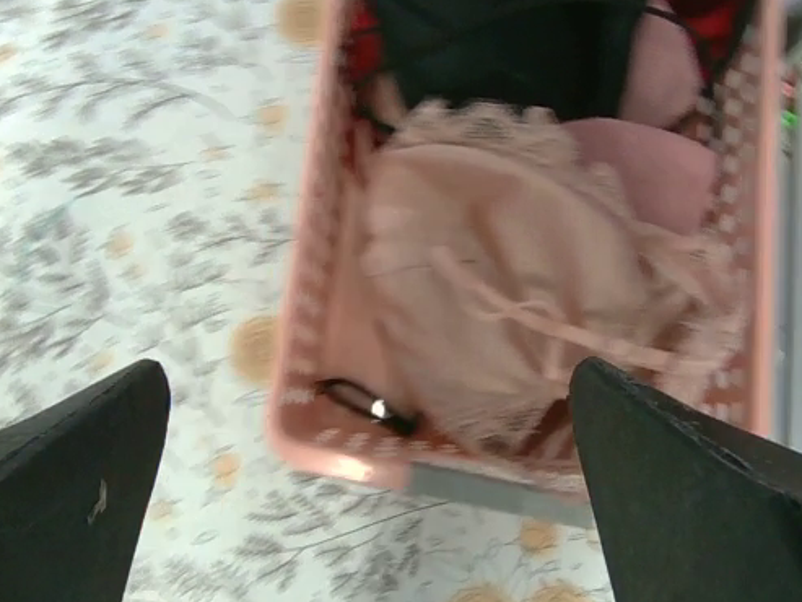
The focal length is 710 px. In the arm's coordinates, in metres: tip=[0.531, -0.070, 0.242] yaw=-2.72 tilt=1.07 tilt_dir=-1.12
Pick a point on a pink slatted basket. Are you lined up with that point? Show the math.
Pink slatted basket: pixel (327, 441)
Going straight down, the gripper lands at: (395, 403)
Gap right in the picture ≈ -0.030 m
Gap up in the picture ≈ -0.018 m
Picture right, in the arm's axes = (cos(yaw), sin(yaw)) = (cos(-2.72), sin(-2.72)) = (-0.912, -0.409)
Picture up, in the arm's axes = (-sin(yaw), cos(yaw)) = (0.409, -0.912)
Move = gap right × picture right + gap up × picture up = -0.030 × (-0.912, -0.409) + (-0.018) × (0.409, -0.912) = (0.020, 0.029) m
New position = tip + move = (0.531, -0.070) + (0.020, 0.029) = (0.551, -0.041) m
Distance to move = √(0.020² + 0.029²) = 0.035 m
Lined up (within 0.02 m)? 0.035 ≥ 0.02, so no
